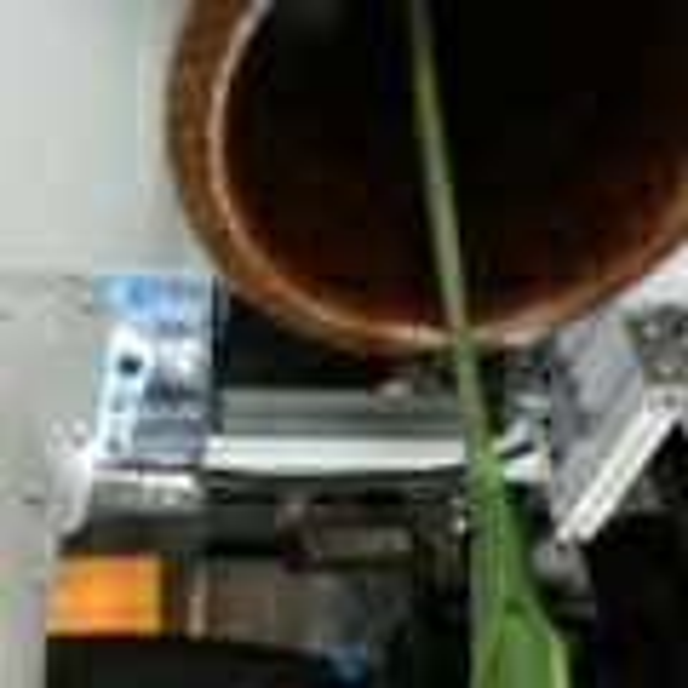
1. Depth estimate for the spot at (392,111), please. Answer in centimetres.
Roughly 19.5 cm from the viewpoint.
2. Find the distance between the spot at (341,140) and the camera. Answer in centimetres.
About 18.6 cm from the camera.
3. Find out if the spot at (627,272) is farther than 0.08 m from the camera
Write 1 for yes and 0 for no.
1
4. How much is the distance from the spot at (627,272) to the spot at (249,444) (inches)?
~20.9 in
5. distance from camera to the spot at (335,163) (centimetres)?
It's about 18.1 cm away.
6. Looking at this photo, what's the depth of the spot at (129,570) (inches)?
That's 87.8 in.
